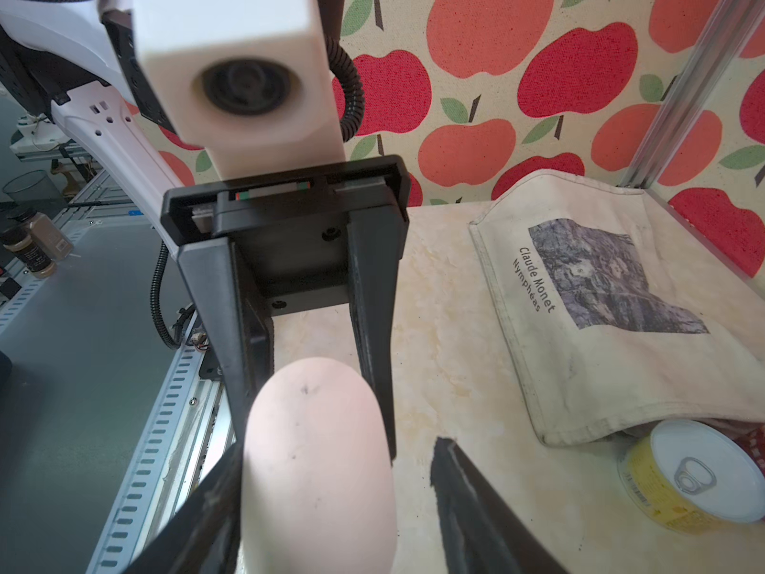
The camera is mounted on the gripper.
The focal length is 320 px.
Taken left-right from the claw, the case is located 0.006 metres to the left.
